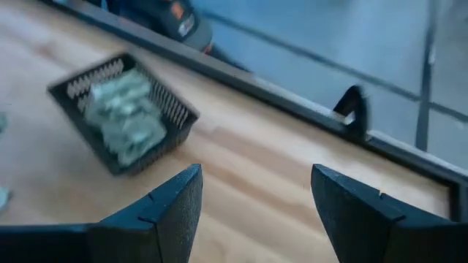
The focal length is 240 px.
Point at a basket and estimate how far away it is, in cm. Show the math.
Position in the image: (69, 91)
Edge pixels: (85, 137), (160, 81)
Size in the image = √((160 - 85)² + (137 - 81)²) = 94 px
Physical size ≈ 11.1 cm
Distance = focal length · physical size / size in the image = 240 · 11.1 / 94 = 28.3 cm
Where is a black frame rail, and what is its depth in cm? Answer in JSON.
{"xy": [447, 174], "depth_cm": 32.3}
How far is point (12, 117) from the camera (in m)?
0.32
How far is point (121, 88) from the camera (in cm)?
31.5
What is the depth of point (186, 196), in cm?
8.2
